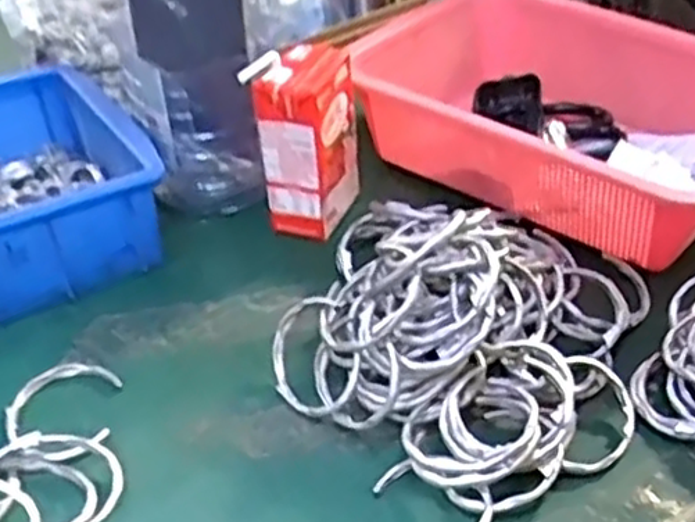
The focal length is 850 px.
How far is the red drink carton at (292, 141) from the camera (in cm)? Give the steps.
Edge pixels: (287, 50), (329, 237)
True size ~ 12.8 cm
Size in pixels = sqrt((329 - 287)**2 + (237 - 50)**2) = 192 px
Distance = focal length * true size / size in pixels = 850 * 12.8 / 192 = 56.7 cm
